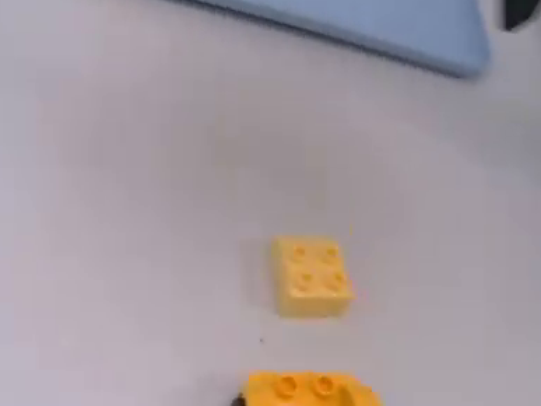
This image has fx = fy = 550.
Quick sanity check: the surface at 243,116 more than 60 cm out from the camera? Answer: no
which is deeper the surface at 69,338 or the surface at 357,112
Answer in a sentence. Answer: When the surface at 69,338 and the surface at 357,112 are compared by camera distance, the farther is the surface at 357,112.
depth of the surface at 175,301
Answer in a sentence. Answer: The estimated depth of the surface at 175,301 from the camera is 26.5 cm.
